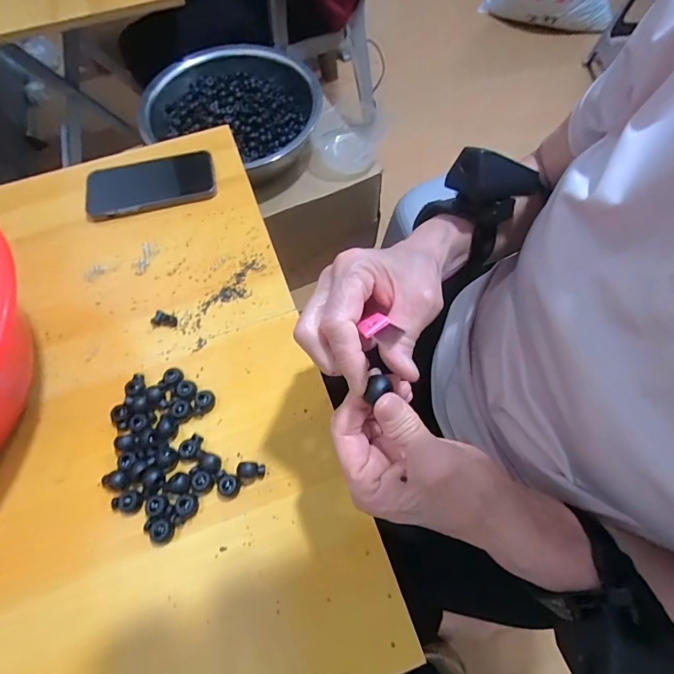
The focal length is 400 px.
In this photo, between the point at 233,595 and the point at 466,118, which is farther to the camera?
the point at 466,118

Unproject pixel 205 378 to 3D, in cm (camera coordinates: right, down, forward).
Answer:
(-12.2, 3.8, 36.8)

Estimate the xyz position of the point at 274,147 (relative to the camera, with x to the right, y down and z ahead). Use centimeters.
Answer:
(-12.1, -36.4, 76.4)

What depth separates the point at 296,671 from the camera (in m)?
0.273

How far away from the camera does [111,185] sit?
46.8cm

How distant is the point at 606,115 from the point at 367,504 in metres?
0.283

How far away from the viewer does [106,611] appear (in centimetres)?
29.2

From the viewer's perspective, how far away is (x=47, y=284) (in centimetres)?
41.9

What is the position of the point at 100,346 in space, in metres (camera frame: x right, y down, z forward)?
(-0.231, 0.010, 0.387)

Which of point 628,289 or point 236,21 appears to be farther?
point 236,21

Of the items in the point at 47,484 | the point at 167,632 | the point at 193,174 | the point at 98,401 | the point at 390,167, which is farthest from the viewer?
the point at 390,167

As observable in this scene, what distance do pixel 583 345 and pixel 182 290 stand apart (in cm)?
35.7

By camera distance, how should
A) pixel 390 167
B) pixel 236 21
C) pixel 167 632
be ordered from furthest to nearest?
pixel 390 167 > pixel 236 21 > pixel 167 632

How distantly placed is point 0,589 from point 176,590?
0.439 feet

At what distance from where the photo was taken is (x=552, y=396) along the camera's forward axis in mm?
255

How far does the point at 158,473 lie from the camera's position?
32.0 cm

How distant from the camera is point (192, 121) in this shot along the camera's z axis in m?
0.756

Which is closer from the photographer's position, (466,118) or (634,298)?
(634,298)

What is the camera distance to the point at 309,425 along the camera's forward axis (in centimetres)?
34.6

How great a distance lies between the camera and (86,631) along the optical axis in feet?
0.941

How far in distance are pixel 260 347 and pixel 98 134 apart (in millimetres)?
1247

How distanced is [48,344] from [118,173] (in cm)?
22.2

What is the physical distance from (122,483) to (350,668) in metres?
0.217
